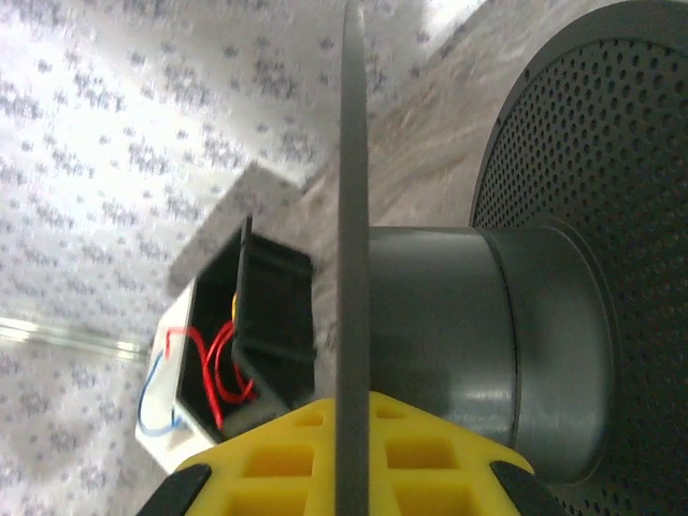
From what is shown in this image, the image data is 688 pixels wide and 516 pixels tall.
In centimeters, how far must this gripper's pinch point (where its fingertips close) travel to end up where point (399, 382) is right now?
2.4

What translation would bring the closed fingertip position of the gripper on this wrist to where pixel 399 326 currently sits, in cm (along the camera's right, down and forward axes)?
(1.4, -1.6, 2.4)

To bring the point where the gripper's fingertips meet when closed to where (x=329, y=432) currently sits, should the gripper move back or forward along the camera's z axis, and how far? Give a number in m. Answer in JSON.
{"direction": "back", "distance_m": 0.020}

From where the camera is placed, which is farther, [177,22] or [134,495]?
[134,495]

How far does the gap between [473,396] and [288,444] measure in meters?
0.061

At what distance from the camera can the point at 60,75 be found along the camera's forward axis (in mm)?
391

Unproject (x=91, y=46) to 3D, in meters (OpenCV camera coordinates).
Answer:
(-0.226, -0.189, 0.370)

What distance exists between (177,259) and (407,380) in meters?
0.596

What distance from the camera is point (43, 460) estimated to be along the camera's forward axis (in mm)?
731

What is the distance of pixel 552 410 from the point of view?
114 mm

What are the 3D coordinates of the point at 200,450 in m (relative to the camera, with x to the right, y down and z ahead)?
(-0.139, 0.185, 0.400)

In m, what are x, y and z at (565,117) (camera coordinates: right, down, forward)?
(0.066, -0.042, 0.125)

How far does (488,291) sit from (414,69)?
13.08 inches

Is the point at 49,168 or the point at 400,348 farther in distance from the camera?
the point at 49,168

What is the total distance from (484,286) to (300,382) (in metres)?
0.252

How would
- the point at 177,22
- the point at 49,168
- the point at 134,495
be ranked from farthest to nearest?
1. the point at 134,495
2. the point at 49,168
3. the point at 177,22

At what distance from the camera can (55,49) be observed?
14.59 inches

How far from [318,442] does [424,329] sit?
0.182ft

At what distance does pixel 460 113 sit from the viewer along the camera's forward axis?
32.0 cm

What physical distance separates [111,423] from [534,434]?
0.918 metres

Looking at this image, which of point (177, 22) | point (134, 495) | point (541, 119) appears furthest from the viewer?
point (134, 495)

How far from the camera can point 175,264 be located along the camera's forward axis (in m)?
0.655

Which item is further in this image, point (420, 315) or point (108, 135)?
point (108, 135)

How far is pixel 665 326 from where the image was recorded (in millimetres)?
94

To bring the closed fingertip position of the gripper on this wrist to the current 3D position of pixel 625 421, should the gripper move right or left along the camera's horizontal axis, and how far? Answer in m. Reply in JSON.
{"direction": "right", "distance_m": 0.071}

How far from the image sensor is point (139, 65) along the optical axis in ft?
1.265

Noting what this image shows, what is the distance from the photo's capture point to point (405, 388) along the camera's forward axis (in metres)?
0.112
